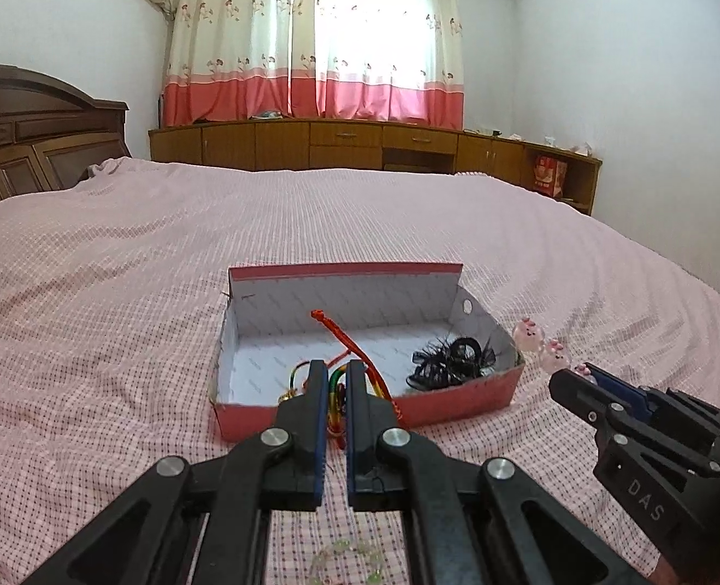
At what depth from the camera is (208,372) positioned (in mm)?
302

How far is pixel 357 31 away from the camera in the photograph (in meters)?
2.07

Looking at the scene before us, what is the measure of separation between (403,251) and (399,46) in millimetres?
2515

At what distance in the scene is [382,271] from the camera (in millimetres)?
378

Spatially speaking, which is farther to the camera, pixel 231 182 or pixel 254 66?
pixel 254 66

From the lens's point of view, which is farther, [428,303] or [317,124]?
[317,124]

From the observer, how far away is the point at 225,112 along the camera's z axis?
79.93 inches

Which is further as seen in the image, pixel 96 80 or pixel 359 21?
pixel 359 21

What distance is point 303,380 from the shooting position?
12.41 inches

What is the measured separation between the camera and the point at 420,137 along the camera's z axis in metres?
2.27

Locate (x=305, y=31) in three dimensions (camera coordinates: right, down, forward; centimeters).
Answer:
(-36.7, -195.2, 192.8)

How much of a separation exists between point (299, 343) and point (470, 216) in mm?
660

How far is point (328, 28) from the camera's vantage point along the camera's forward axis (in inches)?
78.31

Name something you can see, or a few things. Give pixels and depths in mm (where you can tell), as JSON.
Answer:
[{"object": "bed", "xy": [68, 324], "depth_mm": 306}, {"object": "pale bead bracelet", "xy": [346, 578]}, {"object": "rainbow cord bracelet", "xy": [335, 385]}]

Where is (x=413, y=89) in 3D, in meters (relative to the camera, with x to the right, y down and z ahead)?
(0.471, -1.676, 2.408)

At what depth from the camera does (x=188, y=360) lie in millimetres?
311

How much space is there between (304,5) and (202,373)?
2727 mm

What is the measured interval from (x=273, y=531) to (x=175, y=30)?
286.1cm
